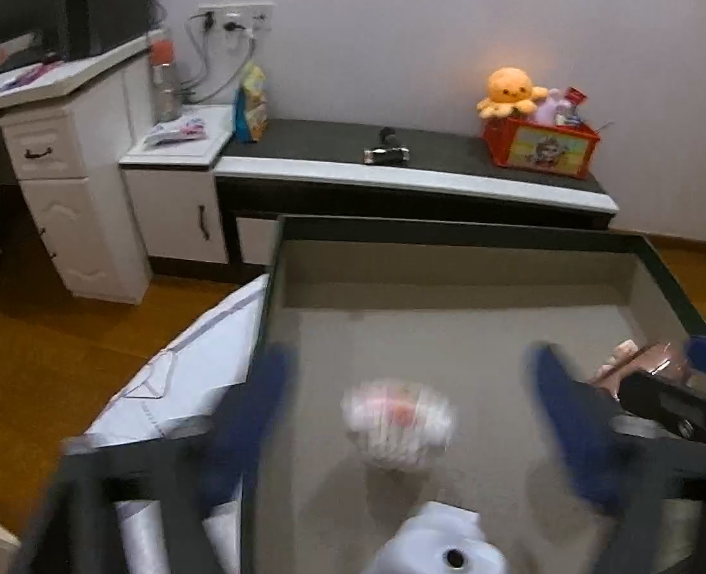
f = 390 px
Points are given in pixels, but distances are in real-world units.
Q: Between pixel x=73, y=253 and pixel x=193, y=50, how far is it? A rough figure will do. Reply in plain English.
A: Around 727 mm.
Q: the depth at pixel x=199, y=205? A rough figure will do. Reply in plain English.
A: The camera is 1014 mm from pixel x=199, y=205.
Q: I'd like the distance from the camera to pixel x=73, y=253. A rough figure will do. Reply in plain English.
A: About 966 mm.
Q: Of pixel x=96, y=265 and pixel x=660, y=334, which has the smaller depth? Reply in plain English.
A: Pixel x=660, y=334 sits closer.
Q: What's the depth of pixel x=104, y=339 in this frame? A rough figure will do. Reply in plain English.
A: It's about 1023 mm away.
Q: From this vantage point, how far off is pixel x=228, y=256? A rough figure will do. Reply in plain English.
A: The depth is 1155 mm.
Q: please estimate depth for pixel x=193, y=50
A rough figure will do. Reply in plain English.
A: Its depth is about 1023 mm.
